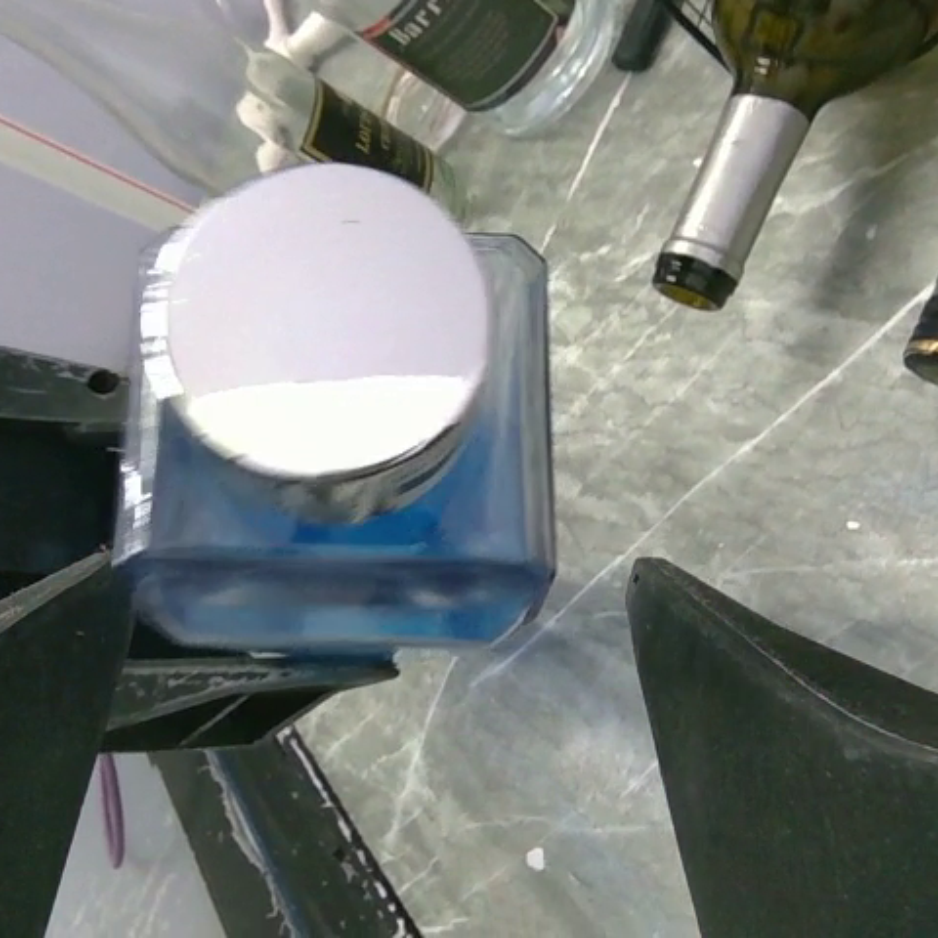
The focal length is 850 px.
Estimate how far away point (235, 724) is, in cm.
25.4
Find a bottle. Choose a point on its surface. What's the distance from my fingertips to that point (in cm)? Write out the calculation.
Where the fingertips would meet: pixel (377, 571), depth ≈ 14.9 cm
Bottle: pixel (374, 401), depth ≈ 8.1 cm
Forward = object depth - fingertip depth = 8.1 - 14.9 = -6.8 cm
Right of the fingertips ≈ 0.2 cm
Down from the fingertips ≈ -2.5 cm
Distance = √(forward² + right² + down²) = √((-6.8)² + 0.2² + (-2.5)²) = 7.2 cm
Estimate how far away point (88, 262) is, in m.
0.820
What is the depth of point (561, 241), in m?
0.429
